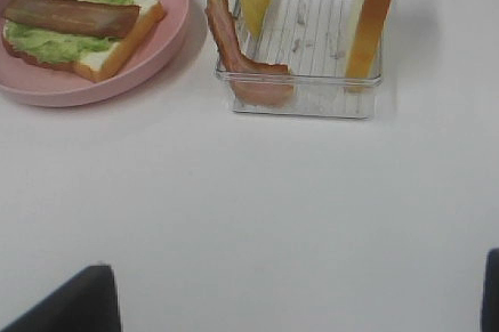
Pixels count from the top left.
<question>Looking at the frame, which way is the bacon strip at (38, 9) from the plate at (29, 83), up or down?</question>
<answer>Up</answer>
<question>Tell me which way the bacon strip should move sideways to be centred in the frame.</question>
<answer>Right</answer>
